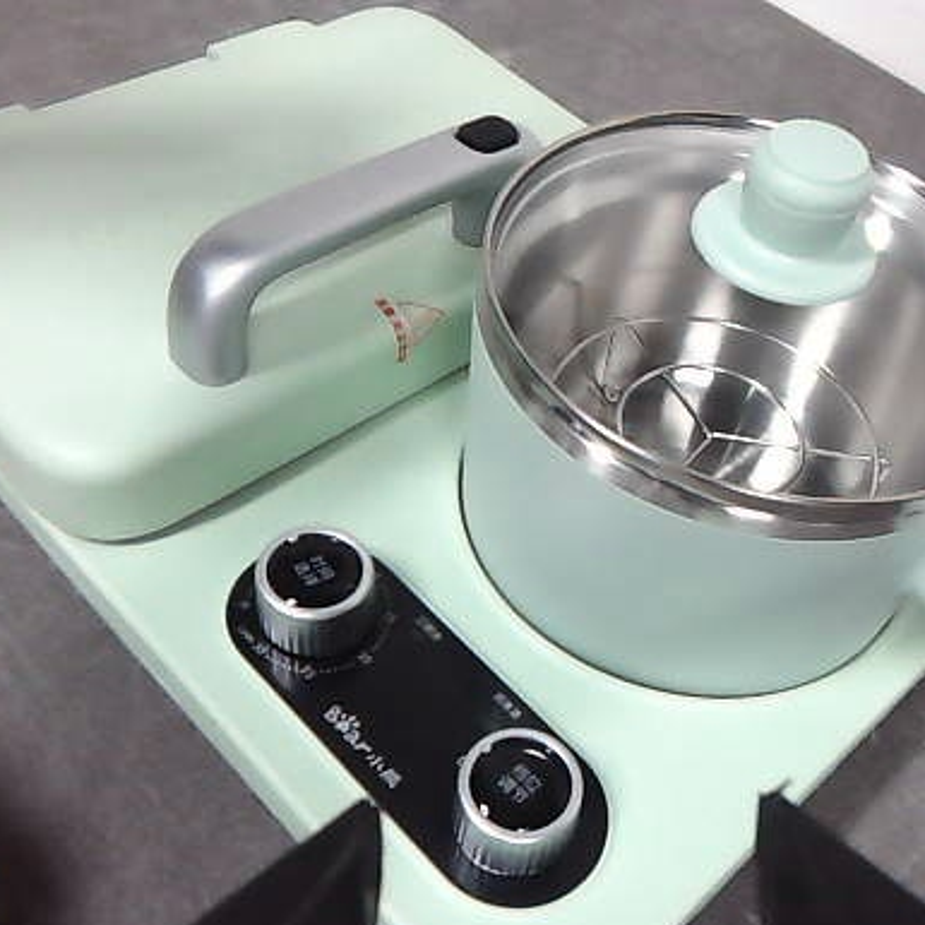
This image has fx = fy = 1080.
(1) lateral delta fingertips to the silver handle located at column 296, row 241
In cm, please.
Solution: left 7.8 centimeters
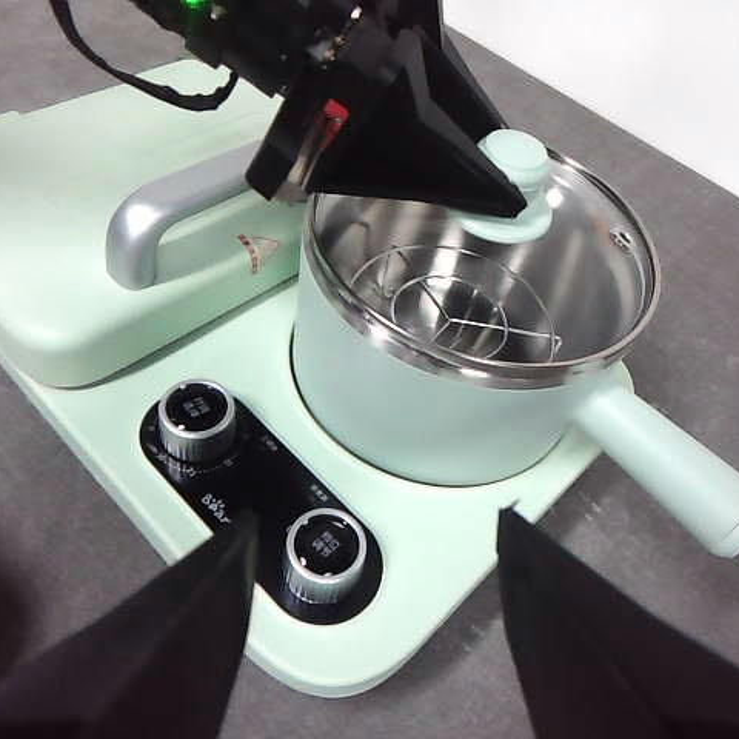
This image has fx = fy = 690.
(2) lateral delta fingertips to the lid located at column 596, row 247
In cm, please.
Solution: right 10.4 centimeters
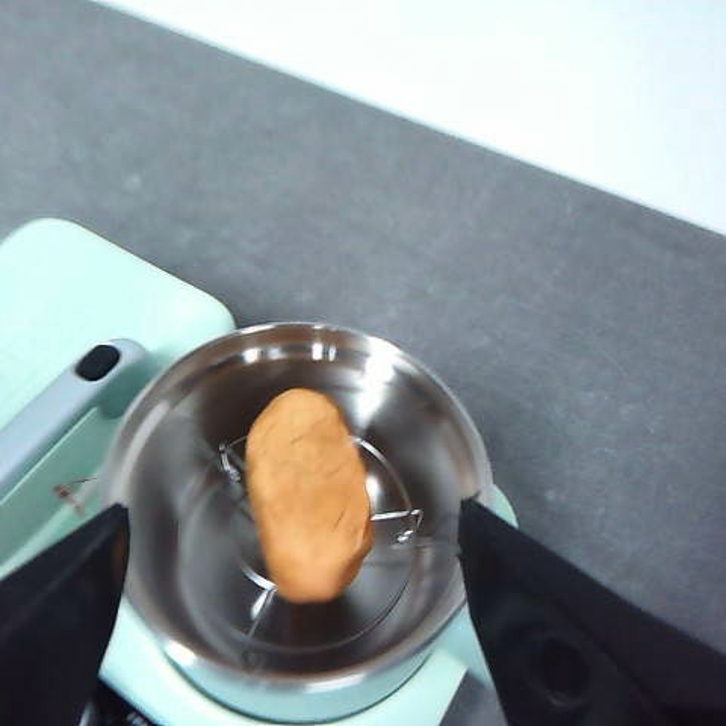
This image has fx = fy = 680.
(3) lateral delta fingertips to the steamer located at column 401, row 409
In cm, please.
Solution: right 4.8 centimeters
